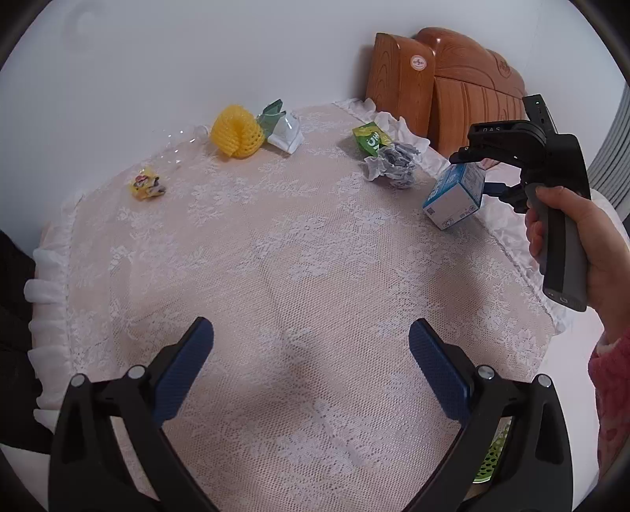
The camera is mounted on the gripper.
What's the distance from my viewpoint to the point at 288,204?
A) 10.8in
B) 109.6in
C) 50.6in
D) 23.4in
A
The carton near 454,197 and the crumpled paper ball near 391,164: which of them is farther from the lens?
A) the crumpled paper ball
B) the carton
A
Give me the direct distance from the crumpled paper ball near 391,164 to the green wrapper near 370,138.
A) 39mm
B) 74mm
B
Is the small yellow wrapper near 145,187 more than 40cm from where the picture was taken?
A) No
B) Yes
A
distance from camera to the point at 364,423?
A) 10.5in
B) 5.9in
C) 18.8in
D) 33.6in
B
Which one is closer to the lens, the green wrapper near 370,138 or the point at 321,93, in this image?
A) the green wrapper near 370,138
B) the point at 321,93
A
